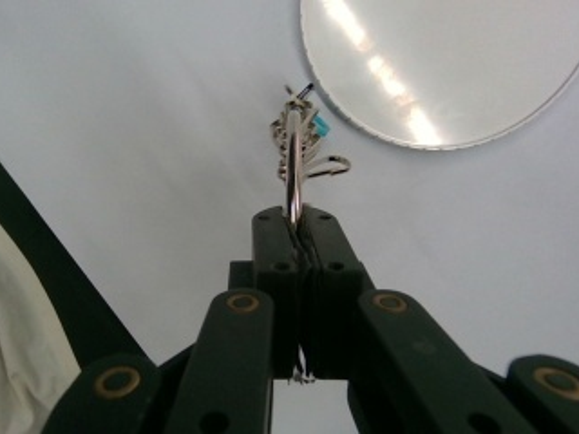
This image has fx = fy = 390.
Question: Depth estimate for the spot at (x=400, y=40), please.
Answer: 24 centimeters

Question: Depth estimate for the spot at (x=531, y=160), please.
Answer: 26 centimeters

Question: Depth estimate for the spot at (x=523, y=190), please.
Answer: 26 centimeters

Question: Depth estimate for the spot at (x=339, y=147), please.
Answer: 26 centimeters

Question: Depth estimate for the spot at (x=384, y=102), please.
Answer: 25 centimeters

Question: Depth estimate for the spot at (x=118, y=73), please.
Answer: 26 centimeters

